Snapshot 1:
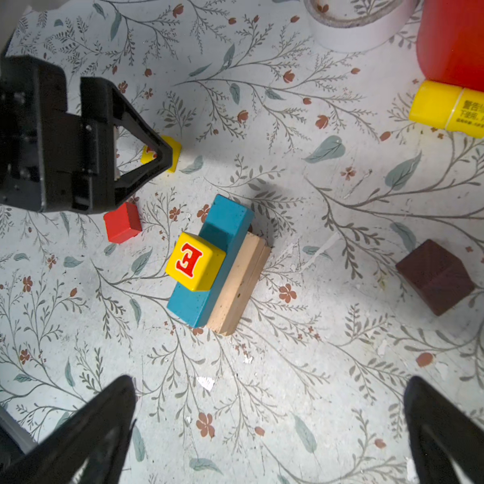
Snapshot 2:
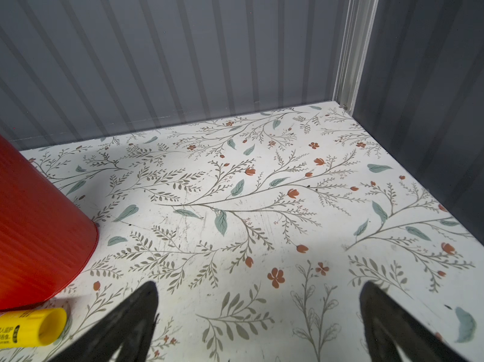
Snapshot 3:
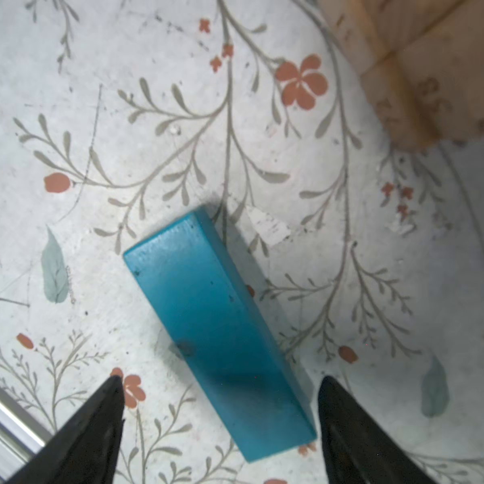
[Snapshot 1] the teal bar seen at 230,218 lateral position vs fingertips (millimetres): left 27
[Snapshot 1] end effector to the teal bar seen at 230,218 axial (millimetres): 120
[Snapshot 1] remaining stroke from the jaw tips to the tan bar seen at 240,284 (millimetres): 105
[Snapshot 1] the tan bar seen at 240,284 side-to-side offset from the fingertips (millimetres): left 21
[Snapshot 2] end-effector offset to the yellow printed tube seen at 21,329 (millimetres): left 187, then down 86, then forward 32
